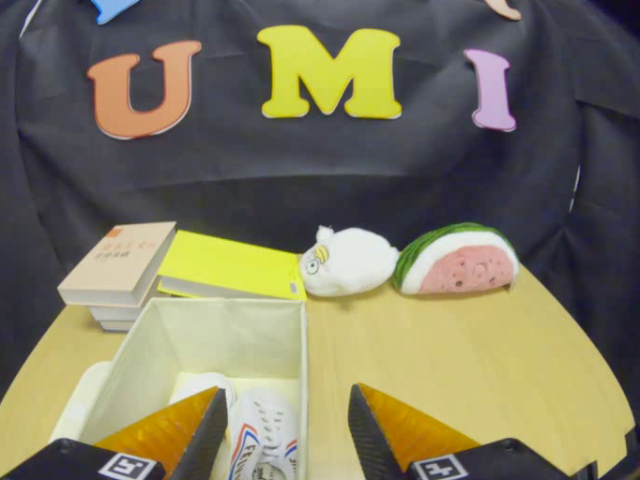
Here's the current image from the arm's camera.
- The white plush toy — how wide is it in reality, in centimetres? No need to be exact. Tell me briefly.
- I'd estimate 18 cm.
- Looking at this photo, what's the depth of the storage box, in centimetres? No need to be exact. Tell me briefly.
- Its depth is about 36 cm.
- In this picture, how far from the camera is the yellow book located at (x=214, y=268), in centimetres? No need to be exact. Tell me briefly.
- It's roughly 52 cm from the lens.
